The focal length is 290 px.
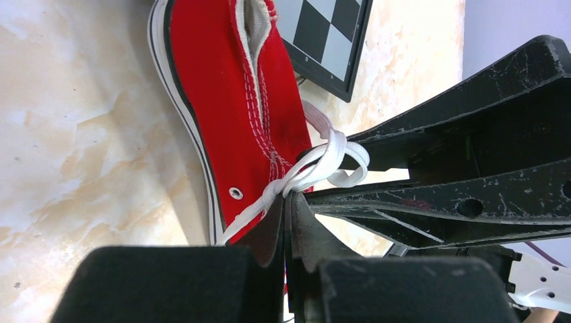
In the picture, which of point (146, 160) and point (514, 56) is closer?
point (514, 56)

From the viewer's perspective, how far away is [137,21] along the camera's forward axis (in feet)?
0.506

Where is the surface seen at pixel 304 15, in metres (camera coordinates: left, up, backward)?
(-0.011, 0.108, -0.214)

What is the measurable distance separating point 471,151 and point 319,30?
14.6 cm

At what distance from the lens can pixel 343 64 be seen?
25.8 centimetres

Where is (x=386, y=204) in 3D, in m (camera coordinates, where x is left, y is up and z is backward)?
(-0.046, -0.020, -0.138)

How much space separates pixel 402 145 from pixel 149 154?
0.464 ft

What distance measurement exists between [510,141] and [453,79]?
0.506 m

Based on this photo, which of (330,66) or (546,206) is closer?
(546,206)

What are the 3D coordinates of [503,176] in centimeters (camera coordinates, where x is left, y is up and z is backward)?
(-8.3, -0.6, -11.3)

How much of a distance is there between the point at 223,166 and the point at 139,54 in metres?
0.079

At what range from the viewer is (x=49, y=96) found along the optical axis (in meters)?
0.133

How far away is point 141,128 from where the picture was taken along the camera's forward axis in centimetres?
16.4

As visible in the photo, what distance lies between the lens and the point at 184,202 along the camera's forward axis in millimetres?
189

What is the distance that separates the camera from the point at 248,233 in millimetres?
92

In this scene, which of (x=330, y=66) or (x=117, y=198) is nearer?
(x=117, y=198)

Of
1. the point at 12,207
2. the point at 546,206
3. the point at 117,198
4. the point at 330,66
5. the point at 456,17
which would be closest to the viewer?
the point at 546,206

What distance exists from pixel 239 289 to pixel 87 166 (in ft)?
0.500

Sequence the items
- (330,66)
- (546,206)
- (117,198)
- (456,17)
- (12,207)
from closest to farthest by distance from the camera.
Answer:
1. (546,206)
2. (12,207)
3. (117,198)
4. (330,66)
5. (456,17)

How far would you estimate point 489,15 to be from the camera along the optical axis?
57.0 centimetres

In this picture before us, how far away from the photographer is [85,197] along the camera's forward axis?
0.149 m

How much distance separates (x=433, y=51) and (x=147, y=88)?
450 millimetres

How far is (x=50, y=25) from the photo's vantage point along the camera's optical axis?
12.9 cm
